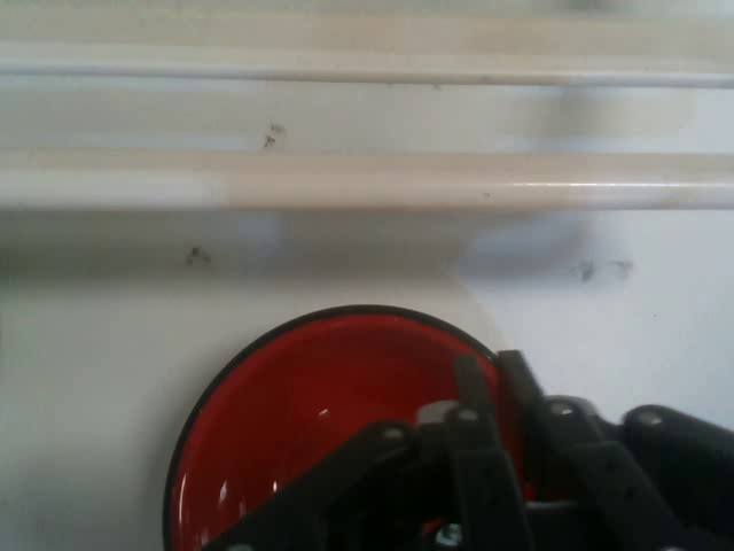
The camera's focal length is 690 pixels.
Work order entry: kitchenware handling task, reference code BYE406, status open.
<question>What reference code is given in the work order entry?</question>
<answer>BYE406</answer>
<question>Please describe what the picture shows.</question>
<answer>A dark mechanical gripper is positioned at the edge of a red bowl with a dark rim, which rests on a marked white surface near pale horizontal bars.</answer>
<question>the depth at point [79, 420]? Roughly is fine. Write numbers in words.</question>
<answer>Three hundred twenty-two millimetres.</answer>
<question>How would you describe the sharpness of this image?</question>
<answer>Somewhat soft and blurry</answer>
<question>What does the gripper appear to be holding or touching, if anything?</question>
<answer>Apparently the rim of a red bowl</answer>
<question>In this picture, how far from the camera is the spot at [367, 181]? Roughly is fine. Write numbers in words.</question>
<answer>Two hundred twenty-five millimetres.</answer>
<question>What's the camera's distance to the bowl at [320, 425]? Roughly is fine. Write numbers in words.</question>
<answer>Three hundred sixteen millimetres.</answer>
